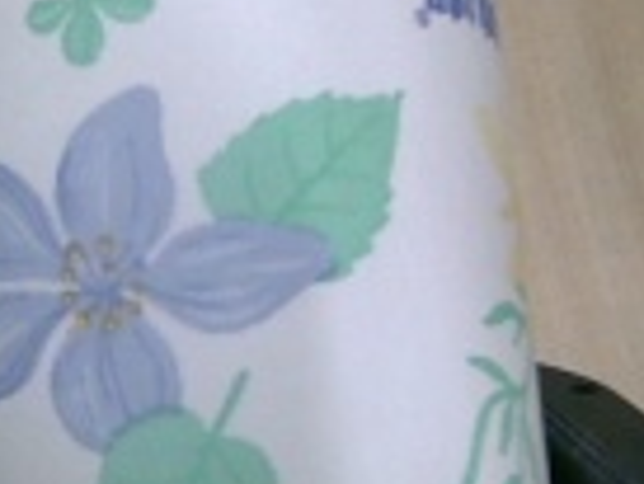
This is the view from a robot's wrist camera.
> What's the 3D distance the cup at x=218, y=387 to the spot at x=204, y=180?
The estimated distance from the spot at x=204, y=180 to the cup at x=218, y=387 is 0.012 m.
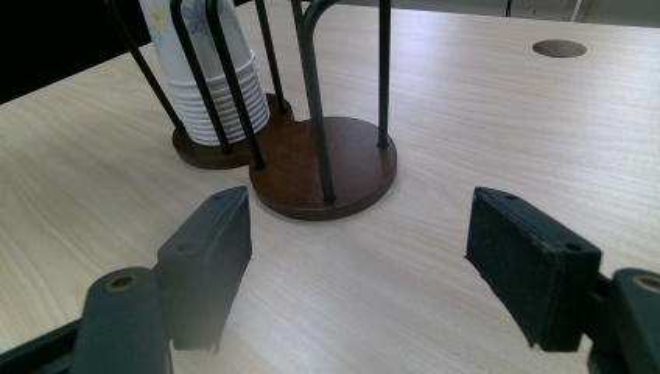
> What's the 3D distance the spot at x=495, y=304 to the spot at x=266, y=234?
The estimated distance from the spot at x=266, y=234 to the spot at x=495, y=304 is 0.132 m.
